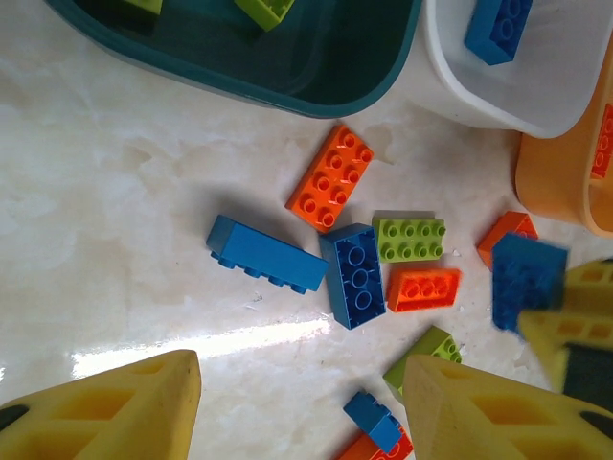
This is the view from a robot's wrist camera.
- Find how much deeper the small orange brick at (x=423, y=288) is than the long blue brick at (x=266, y=253) in this image.
- approx. 0.081 m
- From the camera's point of view, is the green brick at (x=411, y=239) or the spot at (x=185, y=444) farther away?
- the green brick at (x=411, y=239)
- Estimate the camera's range to the spot at (x=351, y=216).
- approx. 0.263 m
- How far into the scene is the spot at (x=585, y=50), counting from the camera?
- approx. 0.260 m
- Compute the depth of the spot at (x=329, y=388) in camera coordinates.
- approx. 0.281 m
